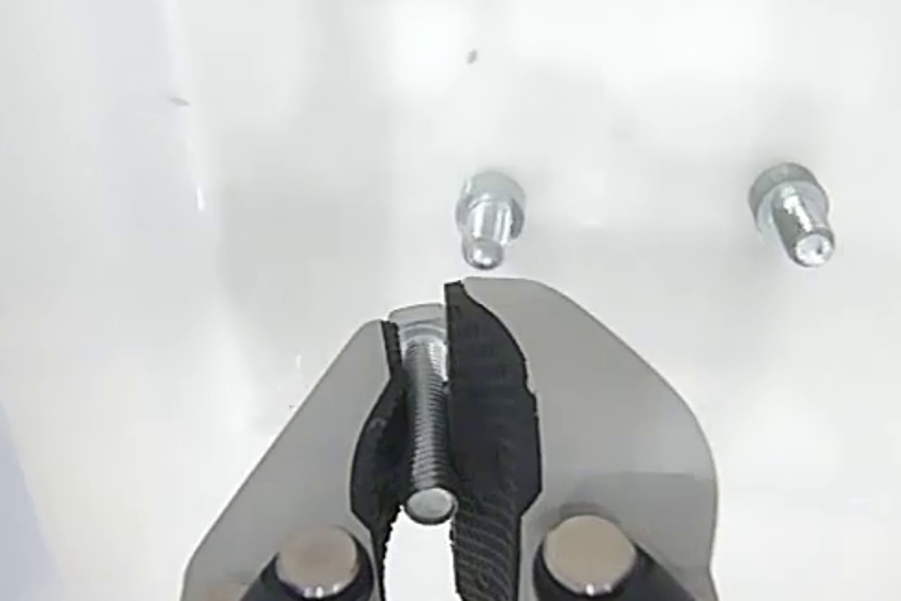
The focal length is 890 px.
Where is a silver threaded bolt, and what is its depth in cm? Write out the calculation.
Position in the image: (428, 378)
Endpoints: (417, 307), (432, 524)
Apparent span = √((432 - 417)² + (524 - 307)²) = 218 px
Physical span ≈ 3.1 cm
Depth = focal length · physical span / apparent span = 890 · 3.1 / 218 = 12.7 cm
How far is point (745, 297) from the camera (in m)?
0.172
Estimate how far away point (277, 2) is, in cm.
14.8
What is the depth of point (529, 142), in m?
0.159
